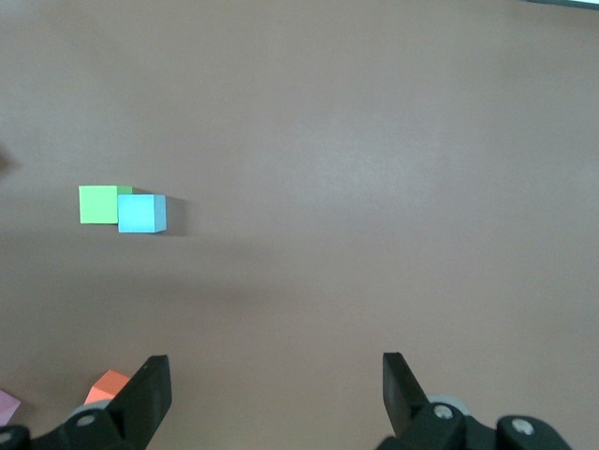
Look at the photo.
Q1. Estimate depth: the orange cube at (107, 385).
A1. The range from the camera to the orange cube at (107, 385) is 24.4 inches.

Q2. Give me the depth of the green block at (97, 204).
A2. The green block at (97, 204) has a depth from the camera of 22.6 inches.

Q3. what depth is the light blue block at (143, 212) at
A3. The distance from the camera to the light blue block at (143, 212) comes out to 22.7 inches.

Q4. Roughly how much farther back than the spot at pixel (405, 394) is the spot at pixel (167, 49)?
A4. The extra depth of the spot at pixel (167, 49) over the spot at pixel (405, 394) is 19.5 inches.

Q5. The spot at pixel (540, 320) — depth?
A5. The distance from the camera to the spot at pixel (540, 320) is 26.2 inches.

